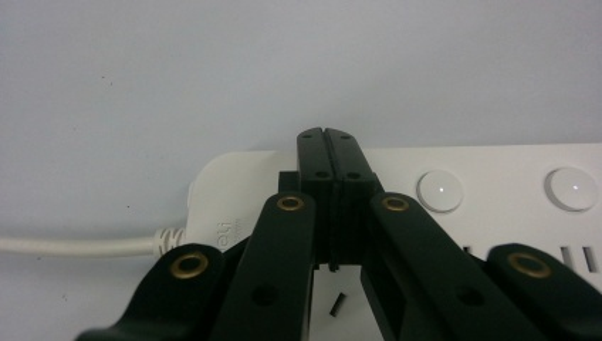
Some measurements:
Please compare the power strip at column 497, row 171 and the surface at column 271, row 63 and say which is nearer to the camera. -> The power strip at column 497, row 171.
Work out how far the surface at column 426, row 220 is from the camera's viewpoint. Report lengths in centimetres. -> 7.1 cm.
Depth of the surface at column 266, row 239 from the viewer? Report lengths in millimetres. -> 65 mm.
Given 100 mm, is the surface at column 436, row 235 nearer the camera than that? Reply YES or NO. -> YES.
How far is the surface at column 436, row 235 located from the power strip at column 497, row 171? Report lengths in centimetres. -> 5.8 cm.
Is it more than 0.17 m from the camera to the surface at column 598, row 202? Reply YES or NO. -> NO.
